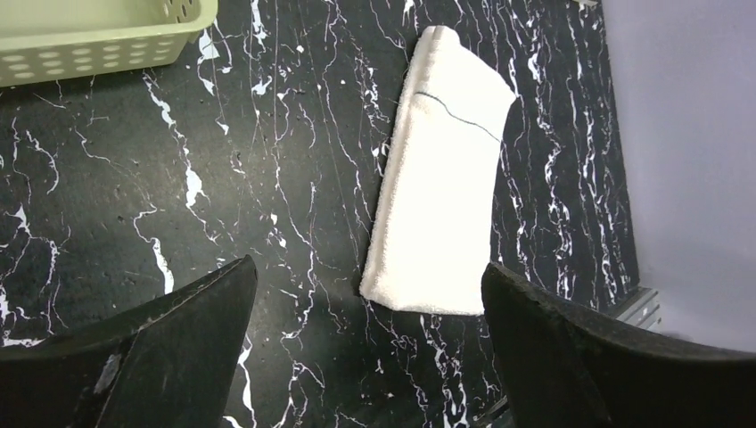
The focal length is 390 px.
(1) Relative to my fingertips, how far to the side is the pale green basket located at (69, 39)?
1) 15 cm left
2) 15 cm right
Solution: 1)
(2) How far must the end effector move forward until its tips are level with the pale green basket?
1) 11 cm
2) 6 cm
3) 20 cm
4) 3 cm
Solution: 1)
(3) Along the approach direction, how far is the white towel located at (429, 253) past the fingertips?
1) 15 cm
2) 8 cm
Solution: 1)
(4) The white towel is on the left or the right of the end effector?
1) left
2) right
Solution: 2)
